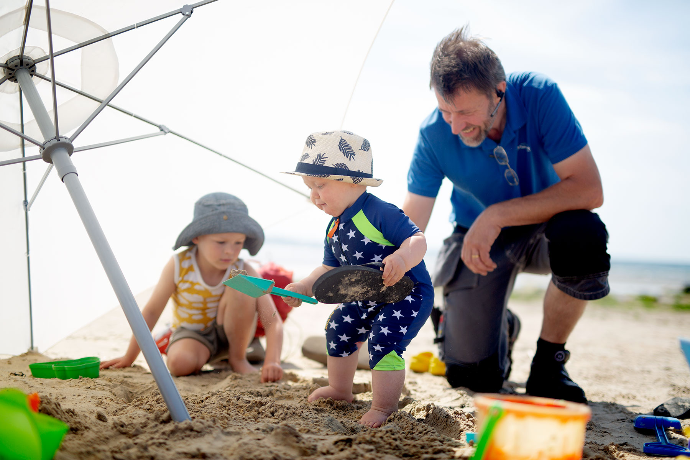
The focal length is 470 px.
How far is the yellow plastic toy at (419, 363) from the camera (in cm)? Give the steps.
Edges: (410, 362), (430, 362)
Actual size ~ 13.9 cm
Size in the image = 430 - 410 = 20 px
Distance from the camera = focal length * actual size / size in the image = 470 * 13.9 / 20 = 326.6 cm
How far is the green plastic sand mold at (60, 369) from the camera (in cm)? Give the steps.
Edges: (29, 368), (99, 366)
Actual size ~ 31.9 cm
Size in the image = sqrt((99 - 29)**2 + (368 - 366)**2) = 70 px
Distance from the camera = focal length * actual size / size in the image = 470 * 31.9 / 70 = 214.2 cm
